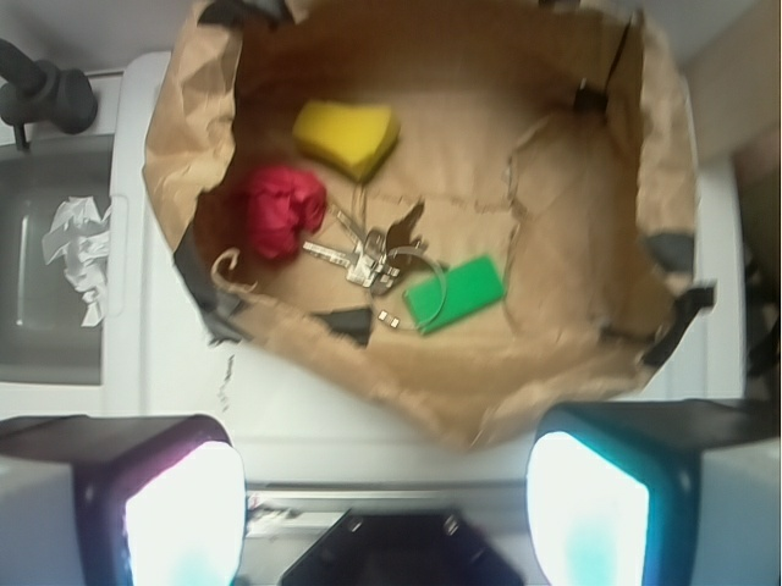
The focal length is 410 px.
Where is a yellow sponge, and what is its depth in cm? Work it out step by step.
Position in the image: (351, 137)
Opposite edges: (303, 108), (388, 152)
Apparent size = √((388 − 303)² + (152 − 108)²) = 96 px
True size ≈ 5.9 cm
Depth = focal length × true size / apparent size = 410 × 5.9 / 96 = 25.2 cm
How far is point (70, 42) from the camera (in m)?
0.26
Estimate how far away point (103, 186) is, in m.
0.30
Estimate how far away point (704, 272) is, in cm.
27.3
